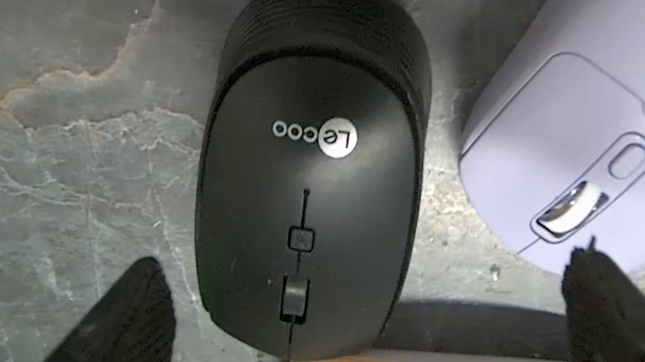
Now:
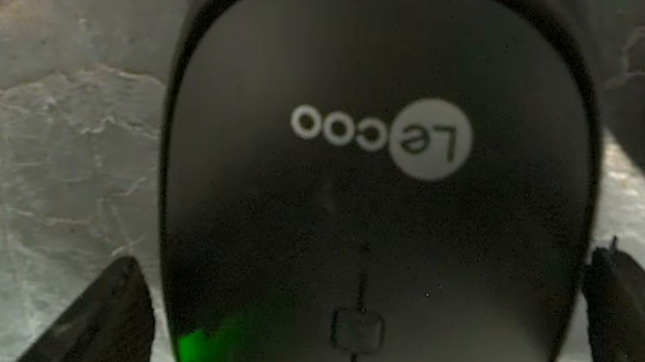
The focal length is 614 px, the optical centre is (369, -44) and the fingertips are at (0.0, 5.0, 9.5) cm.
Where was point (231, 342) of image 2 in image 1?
[232, 255]
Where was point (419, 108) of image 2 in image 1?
[332, 121]
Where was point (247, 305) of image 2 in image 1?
[242, 231]
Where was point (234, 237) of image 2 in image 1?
[237, 192]
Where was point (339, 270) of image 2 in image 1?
[292, 206]
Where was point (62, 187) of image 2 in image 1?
[126, 183]
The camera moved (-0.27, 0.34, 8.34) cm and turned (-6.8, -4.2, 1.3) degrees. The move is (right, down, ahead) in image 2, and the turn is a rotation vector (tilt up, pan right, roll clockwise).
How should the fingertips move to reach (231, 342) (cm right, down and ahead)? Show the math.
Same point in image 1: (232, 255)
Lens distortion: small
With the camera's turn undone = (232, 255) rotated by (6.8, 4.2, -1.3) degrees = (290, 169)
Parallax in y = 169 - 342 = -173 px
Pixels from centre = 169 - (-44) = 213 px
Depth = (focal length * move down - pixels from centre * move ahead) / parallax = (614 * 0.34 - 213 * 8.34) / (-173) = (208.76 - 1776.42) / (-173) = -1567.66 / (-173) = 9.1 cm
Right of the camera ≈ -2.0 cm
Down from the camera ≈ 5.4 cm
Offset = (right, down, depth) - fingertips = (-2.0, 5.4, 9.1) - (0.0, 5.0, 9.5) = (-2.0, 0.4, -0.4) cm
Between the fingers? maybe
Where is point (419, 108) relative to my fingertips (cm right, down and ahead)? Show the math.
Same point in image 1: (332, 121)
Lens distortion: small, but non-square pixels can throw off triangulation
Depth by eye ≈ 7.0 cm
Right of the camera = (x - centre x) * depth / focal length = (419 - 369) * 7.0 / 614 = 0.6 cm
Down from the camera = (y - centre y) * depth / focal length = (108 - (-44)) * 7.0 / 614 = 1.7 cm
Offset = (right, down, depth) - fingertips = (0.6, 1.7, 7.0) - (0.0, 5.0, 9.5) = (0.6, -3.3, -2.5) cm
Between the fingers? no
